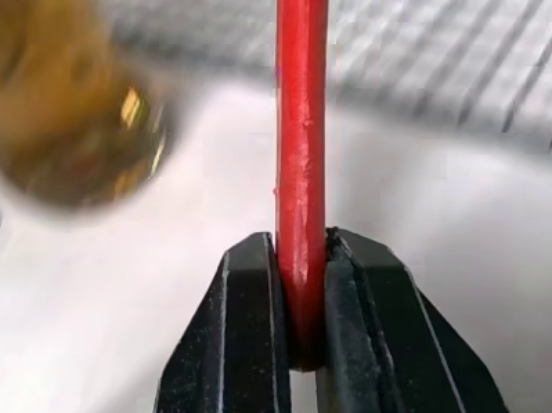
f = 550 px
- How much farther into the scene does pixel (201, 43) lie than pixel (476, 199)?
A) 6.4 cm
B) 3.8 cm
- A) 6.4 cm
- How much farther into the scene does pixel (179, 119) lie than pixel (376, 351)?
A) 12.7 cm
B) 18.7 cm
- A) 12.7 cm
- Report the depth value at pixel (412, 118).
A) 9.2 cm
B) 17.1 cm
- B) 17.1 cm
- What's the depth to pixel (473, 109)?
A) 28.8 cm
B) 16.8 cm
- B) 16.8 cm
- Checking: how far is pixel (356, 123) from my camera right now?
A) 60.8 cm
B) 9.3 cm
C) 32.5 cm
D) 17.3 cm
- D) 17.3 cm
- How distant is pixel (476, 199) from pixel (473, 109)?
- 3.4 cm
